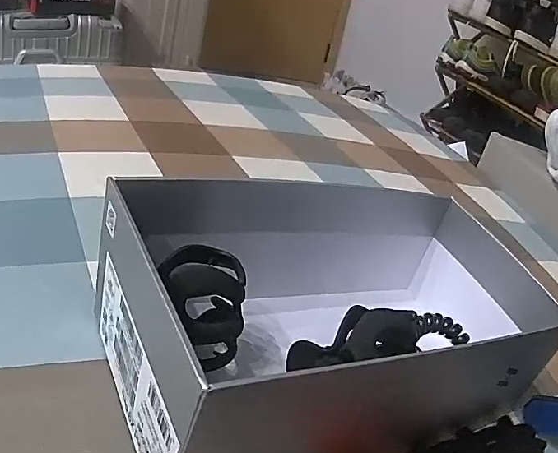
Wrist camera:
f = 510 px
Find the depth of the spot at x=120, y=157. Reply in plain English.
The depth is 33.2 cm.
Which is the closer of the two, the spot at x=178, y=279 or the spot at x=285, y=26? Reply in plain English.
The spot at x=178, y=279 is the nearer one.
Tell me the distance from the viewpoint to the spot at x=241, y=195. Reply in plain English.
The camera is 19.8 cm from the spot at x=241, y=195.
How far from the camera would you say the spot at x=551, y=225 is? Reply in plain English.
50.3 cm.
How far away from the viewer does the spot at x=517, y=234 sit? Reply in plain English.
I'd estimate 45.8 cm.
